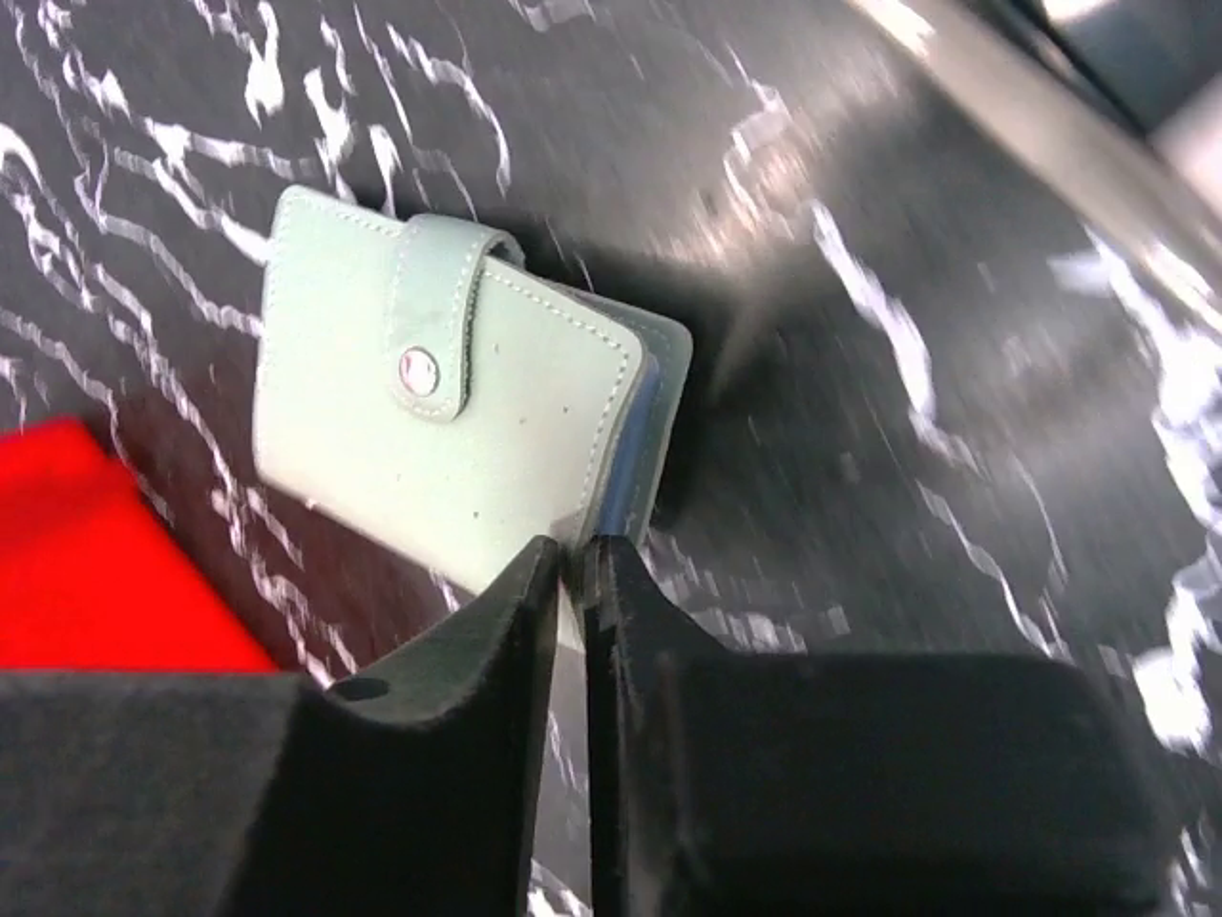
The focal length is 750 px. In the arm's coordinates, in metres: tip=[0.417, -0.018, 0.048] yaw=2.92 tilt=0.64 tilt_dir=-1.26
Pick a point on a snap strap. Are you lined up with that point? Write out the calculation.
Snap strap: pixel (443, 249)
Going straight down, the gripper lands at: (571, 550)
Error right in the picture ≈ -0.027 m
Error up in the picture ≈ 0.056 m
Picture right, in the arm's axes = (cos(yaw), sin(yaw)) = (cos(2.92), sin(2.92)) = (-0.976, 0.220)
Picture up, in the arm's axes = (-sin(yaw), cos(yaw)) = (-0.220, -0.976)
Move = error right × picture right + error up × picture up = -0.027 × (-0.976, 0.220) + 0.056 × (-0.220, -0.976) = (0.014, -0.061) m
Target = tip + move = (0.417, -0.018) + (0.014, -0.061) = (0.431, -0.079) m
Distance to move = √(0.014² + (-0.061)²) = 0.063 m
Lined up (within 0.02 m)? 0.063 ≥ 0.02, so no
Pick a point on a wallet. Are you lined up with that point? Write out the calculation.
Wallet: pixel (464, 405)
Going straight down, the gripper lands at: (571, 550)
Error right in the picture ≈ -0.022 m
Error up in the picture ≈ 0.027 m
Picture right, in the arm's axes = (cos(yaw), sin(yaw)) = (cos(2.92), sin(2.92)) = (-0.976, 0.220)
Picture up, in the arm's axes = (-sin(yaw), cos(yaw)) = (-0.220, -0.976)
Move = error right × picture right + error up × picture up = -0.022 × (-0.976, 0.220) + 0.027 × (-0.220, -0.976) = (0.016, -0.031) m
Target = tip + move = (0.417, -0.018) + (0.016, -0.031) = (0.433, -0.049) m
Distance to move = √(0.016² + (-0.031)²) = 0.035 m
Lined up (within 0.02 m)? 0.035 ≥ 0.02, so no
